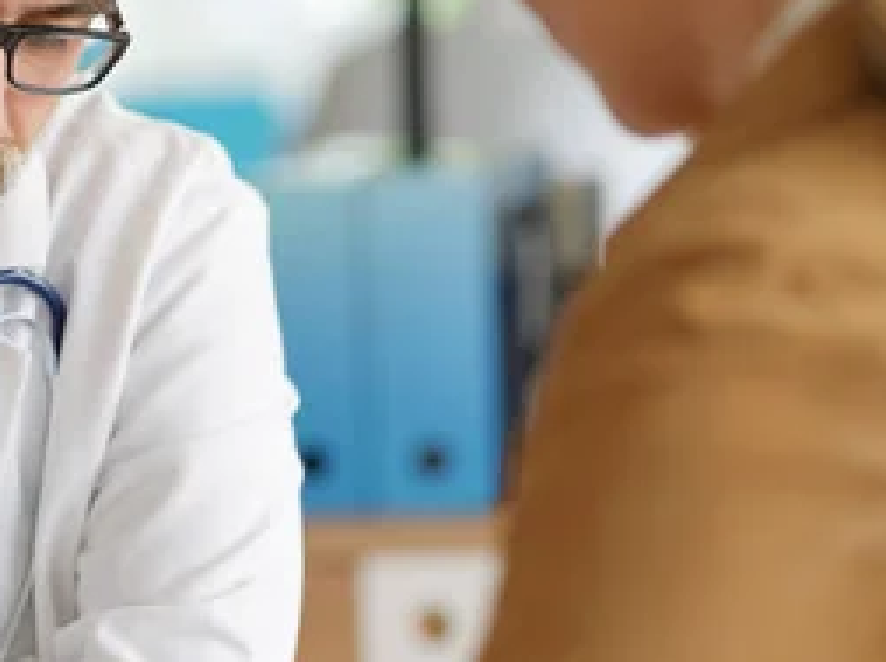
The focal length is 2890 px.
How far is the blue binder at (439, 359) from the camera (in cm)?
322.7
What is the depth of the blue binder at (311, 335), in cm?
321.5
